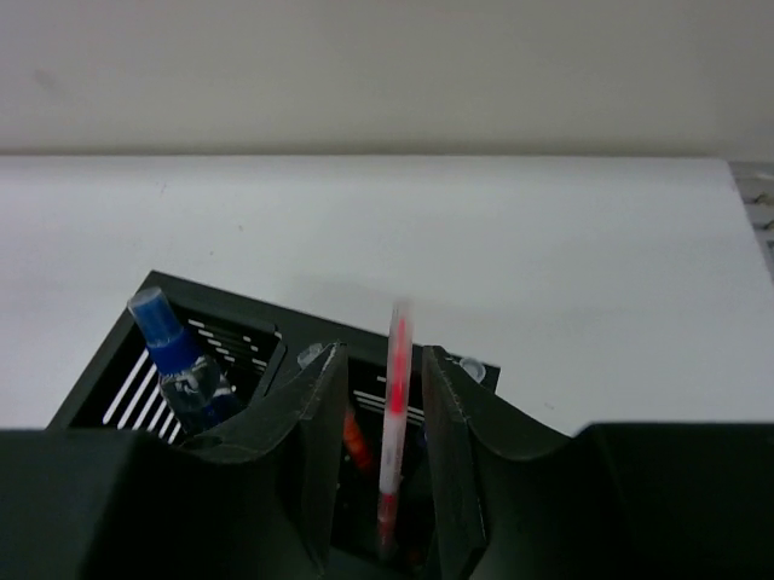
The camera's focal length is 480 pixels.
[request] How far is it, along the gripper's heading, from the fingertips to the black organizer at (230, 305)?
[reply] 6.6 centimeters ahead.
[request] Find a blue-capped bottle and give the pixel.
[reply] (179, 358)
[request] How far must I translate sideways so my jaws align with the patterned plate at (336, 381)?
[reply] I don't see a patterned plate.
